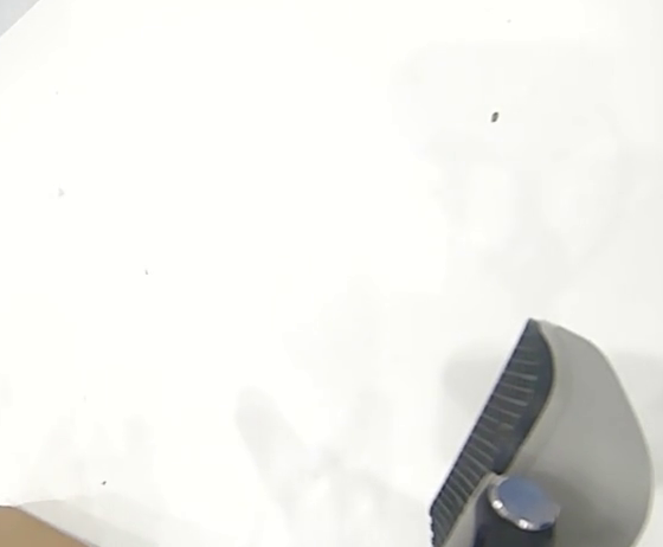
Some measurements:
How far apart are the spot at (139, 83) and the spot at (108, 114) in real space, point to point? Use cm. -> 2.9 centimeters
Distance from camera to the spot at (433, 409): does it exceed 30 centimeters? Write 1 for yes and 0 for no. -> 0
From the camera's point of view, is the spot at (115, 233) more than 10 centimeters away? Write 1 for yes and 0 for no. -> 1
